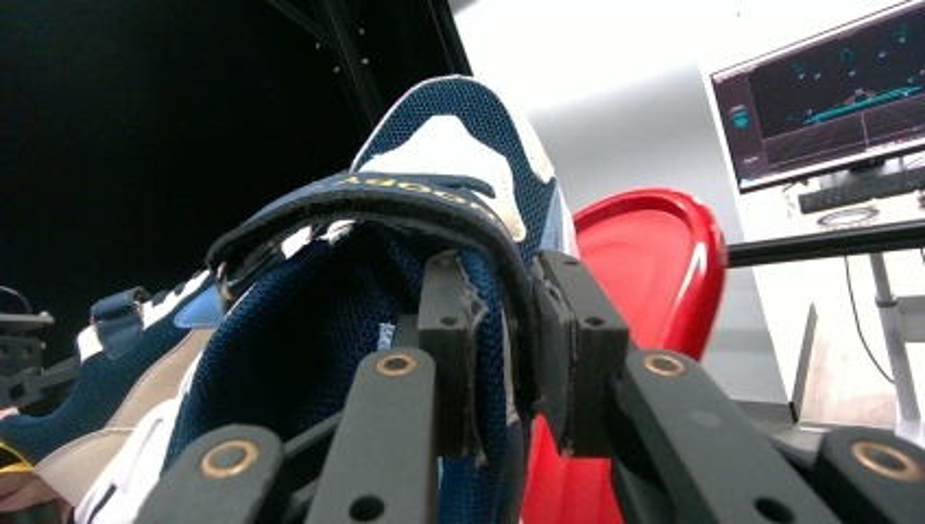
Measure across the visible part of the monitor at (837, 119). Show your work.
True size ≈ 36.3 cm
Endpoints: (812, 37), (852, 168)
Size in the image = √((852 - 812)² + (168 - 37)²) = 137 px
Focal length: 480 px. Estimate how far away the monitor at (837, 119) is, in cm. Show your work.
Distance = focal length × true size / size in the image = 480 × 36.3 / 137 = 127.2 cm
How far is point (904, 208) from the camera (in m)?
1.01
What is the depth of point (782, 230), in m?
1.39
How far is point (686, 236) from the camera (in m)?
0.26
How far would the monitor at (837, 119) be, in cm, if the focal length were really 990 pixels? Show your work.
Distance = focal length × true size / size in the image = 990 × 36.3 / 137 = 262.3 cm
